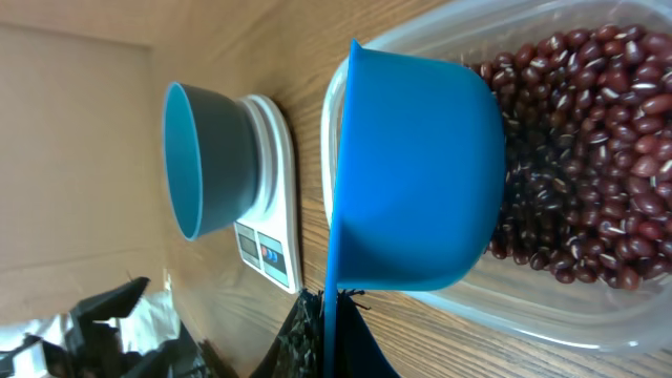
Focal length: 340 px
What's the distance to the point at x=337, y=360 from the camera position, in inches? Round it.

Looks like 3 in.

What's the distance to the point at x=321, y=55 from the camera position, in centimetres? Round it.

That's 32 cm.

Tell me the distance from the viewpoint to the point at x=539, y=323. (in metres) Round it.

It's about 0.11 m away.

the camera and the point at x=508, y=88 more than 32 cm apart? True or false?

False.

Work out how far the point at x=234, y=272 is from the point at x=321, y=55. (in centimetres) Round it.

About 39 cm.

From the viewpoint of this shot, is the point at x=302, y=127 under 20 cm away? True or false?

False.

